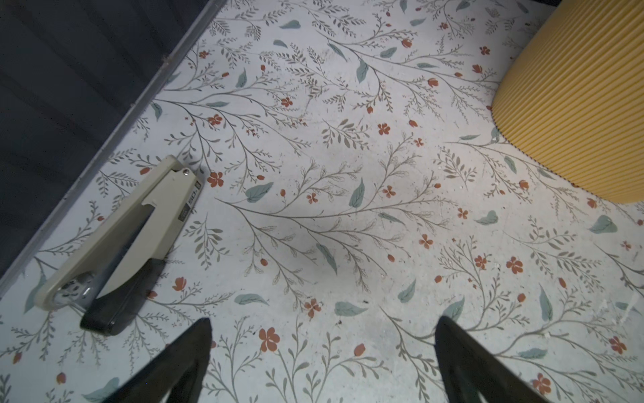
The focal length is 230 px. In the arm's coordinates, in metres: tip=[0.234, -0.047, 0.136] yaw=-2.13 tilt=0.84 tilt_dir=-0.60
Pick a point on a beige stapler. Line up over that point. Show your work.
Beige stapler: at (106, 279)
Where the gripper would land: (314, 313)
Gap right in the image ≈ -0.182 m
Gap up in the image ≈ 0.029 m
Image right, in the arm's axes = (cos(yaw), sin(yaw)) = (cos(-2.13), sin(-2.13)) = (-0.531, -0.848)
Image up, in the arm's axes = (-sin(yaw), cos(yaw)) = (0.848, -0.531)
Move = gap right × image right + gap up × image up = -0.182 × (-0.531, -0.848) + 0.029 × (0.848, -0.531) = (0.121, 0.139) m
Goal = tip + move = (0.234, -0.047) + (0.121, 0.139) = (0.355, 0.092) m
Distance to move = √(0.121² + 0.139²) = 0.184 m
Lined up to begin with (within 0.02 m)? 0.184 ≥ 0.02, so no
